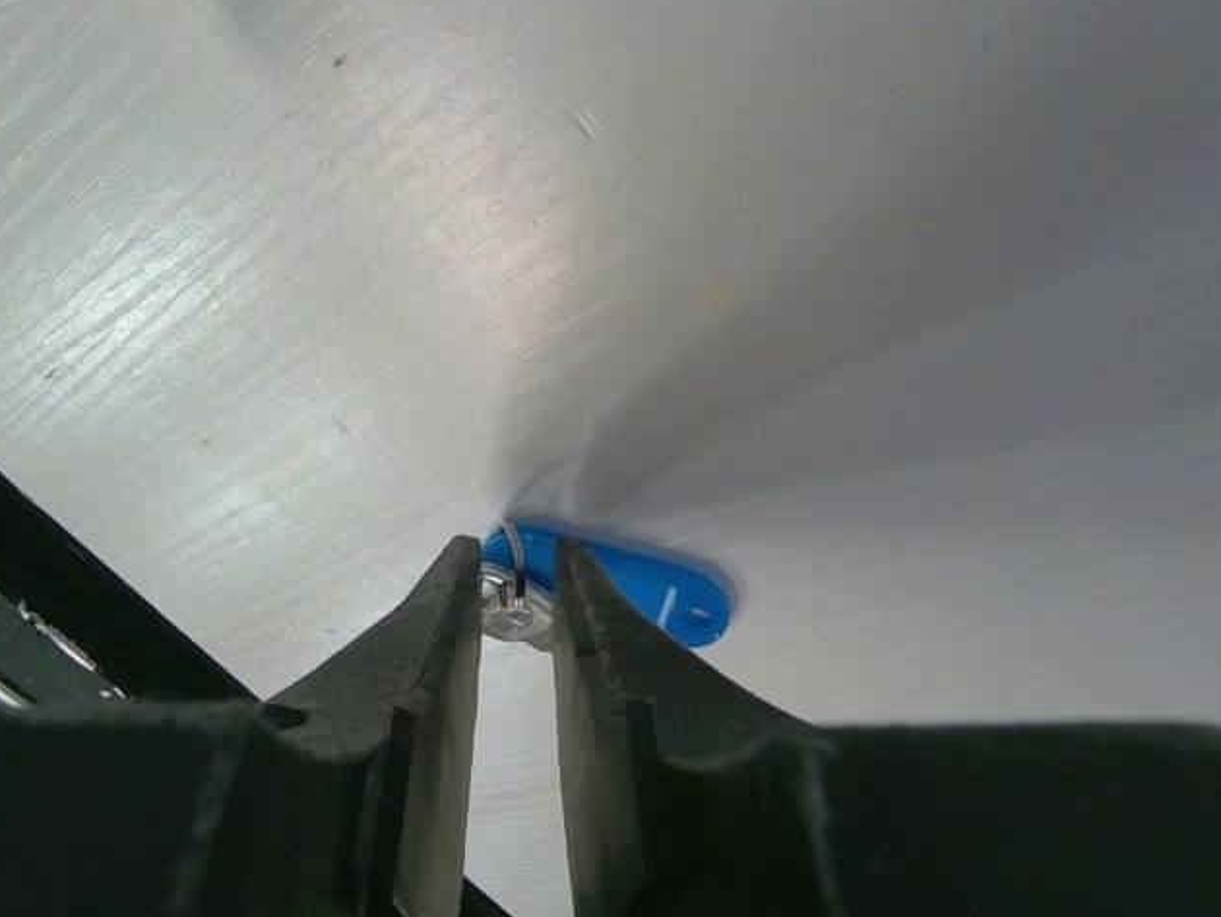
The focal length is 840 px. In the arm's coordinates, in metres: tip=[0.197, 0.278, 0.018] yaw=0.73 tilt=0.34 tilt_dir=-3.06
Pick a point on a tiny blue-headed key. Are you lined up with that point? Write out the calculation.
Tiny blue-headed key: pixel (669, 590)
Going straight down, the gripper lands at: (526, 520)
Error right in the picture ≈ 0.027 m
Error up in the picture ≈ -0.010 m
Picture right, in the arm's axes = (cos(yaw), sin(yaw)) = (cos(0.73), sin(0.73)) = (0.745, 0.667)
Picture up, in the arm's axes = (-sin(yaw), cos(yaw)) = (-0.667, 0.745)
Move = error right * picture right + error up * picture up = 0.027 * (0.745, 0.667) + (-0.010) * (-0.667, 0.745) = (0.027, 0.011) m
Target = tip + move = (0.197, 0.278) + (0.027, 0.011) = (0.224, 0.289) m
Length of the move = sqrt(0.027^2 + 0.011^2) = 0.029 m
Lined up (within 0.02 m)? 0.029 >= 0.02, so no
